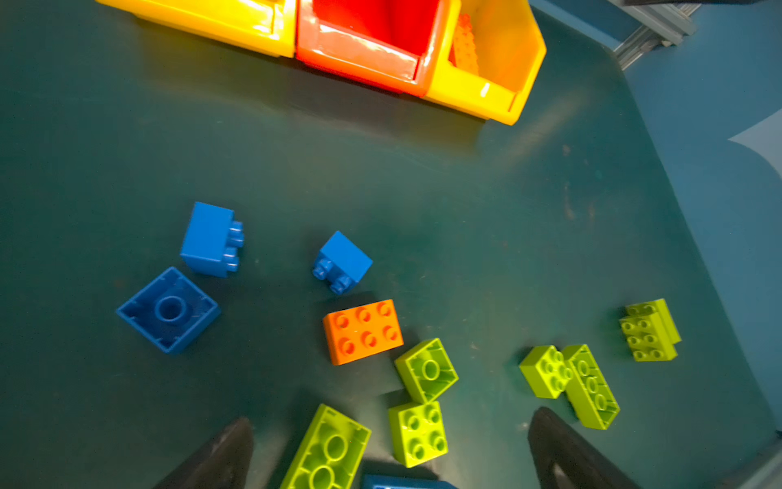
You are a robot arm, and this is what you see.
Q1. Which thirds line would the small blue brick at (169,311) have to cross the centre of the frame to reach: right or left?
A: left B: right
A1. B

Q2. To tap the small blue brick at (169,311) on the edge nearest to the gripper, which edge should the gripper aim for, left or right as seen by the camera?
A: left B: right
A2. B

